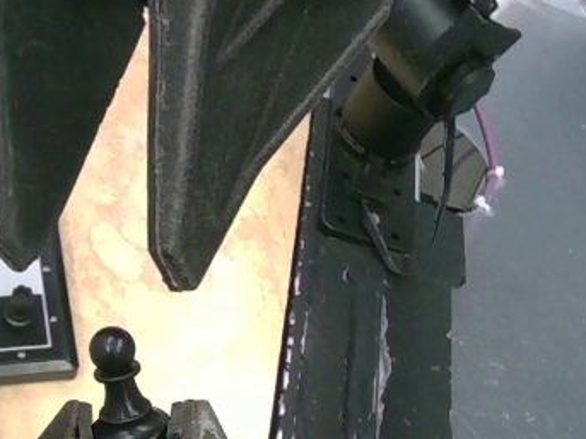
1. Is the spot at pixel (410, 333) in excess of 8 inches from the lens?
yes
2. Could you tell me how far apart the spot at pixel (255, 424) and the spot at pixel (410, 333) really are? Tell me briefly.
Roughly 5.0 inches.
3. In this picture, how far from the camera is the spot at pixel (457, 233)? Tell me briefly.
About 22.1 inches from the camera.
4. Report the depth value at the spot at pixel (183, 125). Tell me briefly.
About 4.5 inches.
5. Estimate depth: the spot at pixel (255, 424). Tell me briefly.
The depth is 16.7 inches.
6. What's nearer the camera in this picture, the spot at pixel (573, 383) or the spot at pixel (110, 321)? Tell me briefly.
It looks like the spot at pixel (110, 321) is nearer.
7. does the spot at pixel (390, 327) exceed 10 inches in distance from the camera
yes
